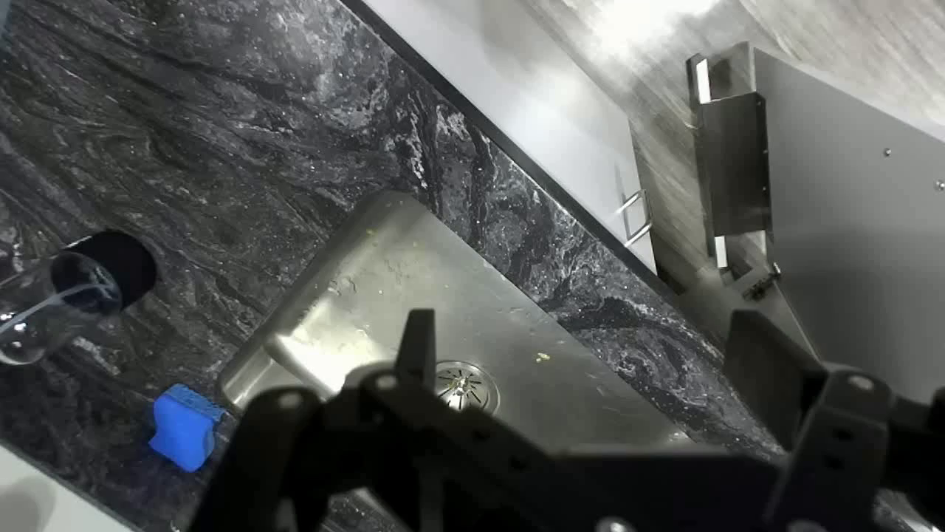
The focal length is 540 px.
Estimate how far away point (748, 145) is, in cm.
112.0
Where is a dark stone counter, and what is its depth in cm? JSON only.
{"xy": [295, 111], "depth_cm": 46.4}
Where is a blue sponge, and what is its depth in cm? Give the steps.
Position in the image: (185, 428)
Endpoints: (152, 409), (215, 445)
Size in pixels = sqrt((215 - 152)^2 + (445 - 409)^2) = 73 px
Actual size ≈ 8.6 cm
Distance = focal length * actual size / size in pixels = 540 * 8.6 / 73 = 63.6 cm
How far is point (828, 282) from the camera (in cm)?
81.8
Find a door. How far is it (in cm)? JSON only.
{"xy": [864, 222], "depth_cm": 65.3}
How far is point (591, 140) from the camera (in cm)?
75.7
